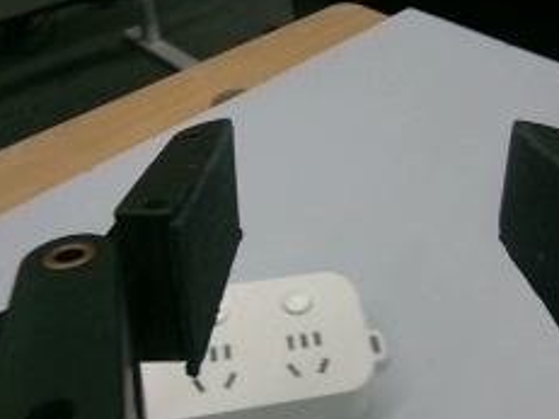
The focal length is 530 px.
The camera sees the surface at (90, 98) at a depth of 1803 millimeters.
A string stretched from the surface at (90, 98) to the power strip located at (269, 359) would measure 1732 millimeters.
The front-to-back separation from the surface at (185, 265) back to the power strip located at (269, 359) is 167 millimeters.
